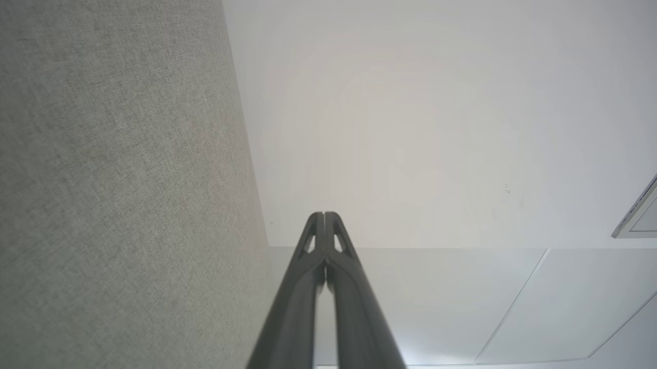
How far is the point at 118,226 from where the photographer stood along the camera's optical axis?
0.154 meters

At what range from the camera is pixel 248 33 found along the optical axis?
1.596 feet

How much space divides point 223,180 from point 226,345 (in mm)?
200

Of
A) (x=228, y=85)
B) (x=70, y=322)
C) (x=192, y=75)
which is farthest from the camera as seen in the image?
(x=228, y=85)

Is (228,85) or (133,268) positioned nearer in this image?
(133,268)

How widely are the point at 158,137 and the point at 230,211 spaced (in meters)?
0.148

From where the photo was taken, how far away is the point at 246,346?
374 millimetres

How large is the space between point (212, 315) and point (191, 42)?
0.283 m

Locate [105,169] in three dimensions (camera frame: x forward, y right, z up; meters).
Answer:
(0.145, -0.133, 0.016)

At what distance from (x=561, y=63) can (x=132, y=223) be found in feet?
2.345

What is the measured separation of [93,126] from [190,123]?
10.1 cm

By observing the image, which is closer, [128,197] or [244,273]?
[128,197]

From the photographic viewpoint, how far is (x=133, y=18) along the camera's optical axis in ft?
0.536

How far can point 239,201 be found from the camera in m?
0.357

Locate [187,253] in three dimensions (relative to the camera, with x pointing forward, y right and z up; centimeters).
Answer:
(22.6, -12.8, -5.3)

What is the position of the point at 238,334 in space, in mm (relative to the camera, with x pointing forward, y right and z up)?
(341, -125, -191)

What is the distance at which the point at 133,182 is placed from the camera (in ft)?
0.544

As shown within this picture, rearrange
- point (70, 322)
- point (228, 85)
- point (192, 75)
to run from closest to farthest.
point (70, 322) < point (192, 75) < point (228, 85)

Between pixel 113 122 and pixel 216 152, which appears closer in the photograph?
pixel 113 122

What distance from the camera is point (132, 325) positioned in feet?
0.537

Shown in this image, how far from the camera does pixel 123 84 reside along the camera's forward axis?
157 mm

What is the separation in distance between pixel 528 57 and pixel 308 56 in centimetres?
42.6

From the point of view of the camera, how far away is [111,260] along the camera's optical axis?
5.85 inches
